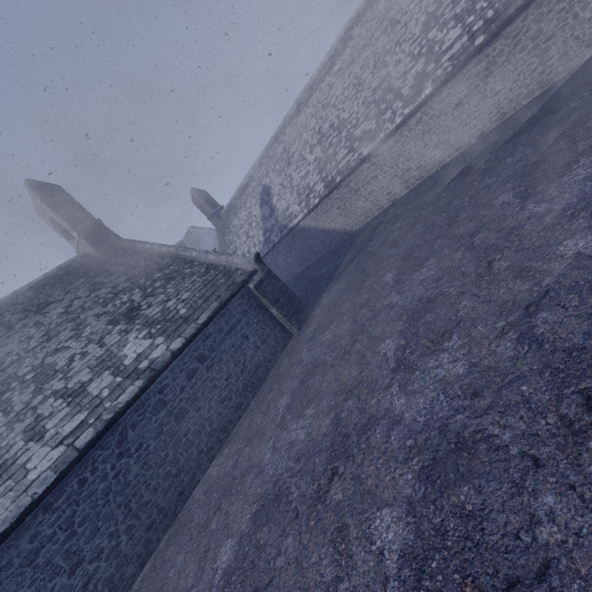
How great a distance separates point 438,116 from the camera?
43.0ft

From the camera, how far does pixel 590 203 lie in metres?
4.80

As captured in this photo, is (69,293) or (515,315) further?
(69,293)

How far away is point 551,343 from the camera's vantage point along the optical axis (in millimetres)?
3520

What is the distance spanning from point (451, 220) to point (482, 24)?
8776mm

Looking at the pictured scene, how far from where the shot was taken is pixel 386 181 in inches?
626

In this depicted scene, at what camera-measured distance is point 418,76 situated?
43.2ft

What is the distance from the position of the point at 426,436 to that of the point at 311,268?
16.8 meters

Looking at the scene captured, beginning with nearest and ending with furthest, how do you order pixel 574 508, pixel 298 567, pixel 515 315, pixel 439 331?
pixel 574 508, pixel 298 567, pixel 515 315, pixel 439 331

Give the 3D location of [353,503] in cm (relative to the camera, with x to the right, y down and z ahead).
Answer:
(76, 274, 390)

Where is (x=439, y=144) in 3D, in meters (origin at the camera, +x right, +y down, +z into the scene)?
(6.69, -7.03, 13.77)

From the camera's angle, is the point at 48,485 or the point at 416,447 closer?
the point at 416,447

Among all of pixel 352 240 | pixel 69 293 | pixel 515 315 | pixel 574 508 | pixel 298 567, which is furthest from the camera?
pixel 352 240

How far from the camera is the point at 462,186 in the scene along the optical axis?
9.92 m

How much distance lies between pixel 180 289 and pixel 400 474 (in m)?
9.56

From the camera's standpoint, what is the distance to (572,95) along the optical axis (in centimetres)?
874

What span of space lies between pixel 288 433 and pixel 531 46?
15.4m

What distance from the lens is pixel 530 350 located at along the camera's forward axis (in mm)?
3662

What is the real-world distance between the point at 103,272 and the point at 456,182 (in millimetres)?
14481

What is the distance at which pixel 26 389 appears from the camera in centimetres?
824

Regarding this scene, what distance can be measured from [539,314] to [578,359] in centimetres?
93

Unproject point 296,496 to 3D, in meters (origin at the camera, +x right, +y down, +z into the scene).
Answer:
(0.01, 3.25, 4.80)

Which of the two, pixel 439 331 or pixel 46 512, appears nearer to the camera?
pixel 439 331
